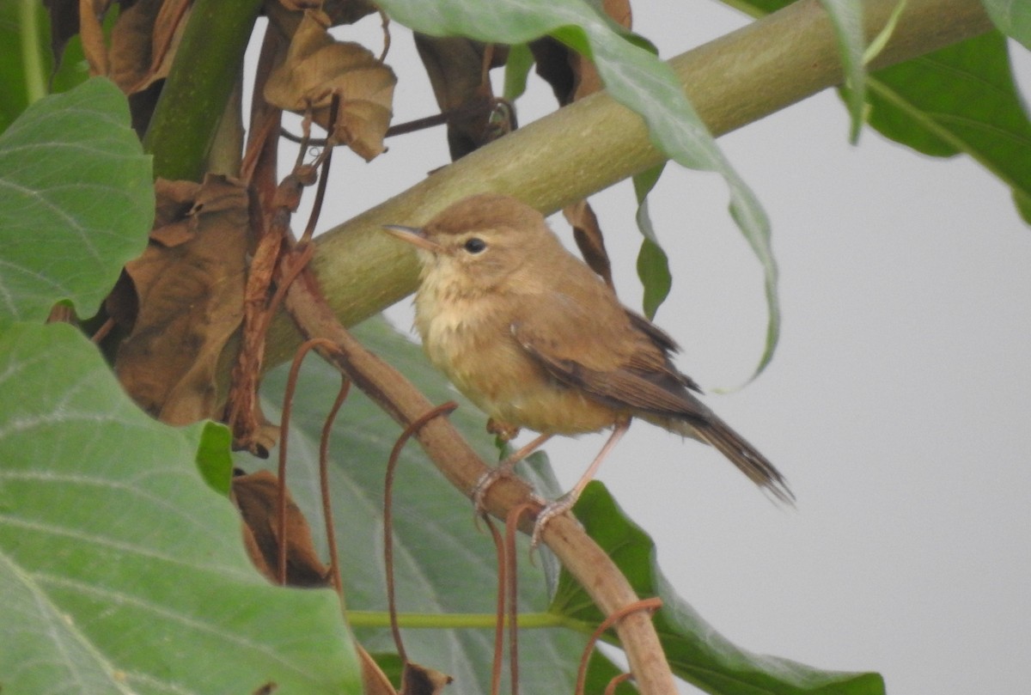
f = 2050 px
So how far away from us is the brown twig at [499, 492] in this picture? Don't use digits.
Forty-six centimetres
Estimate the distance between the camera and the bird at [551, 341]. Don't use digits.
Fifty-three centimetres
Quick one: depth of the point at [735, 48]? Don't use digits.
Forty-six centimetres
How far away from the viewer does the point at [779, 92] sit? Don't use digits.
Forty-six centimetres
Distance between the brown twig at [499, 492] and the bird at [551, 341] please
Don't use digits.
Eight centimetres
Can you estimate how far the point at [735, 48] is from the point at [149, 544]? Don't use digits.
Eighteen centimetres
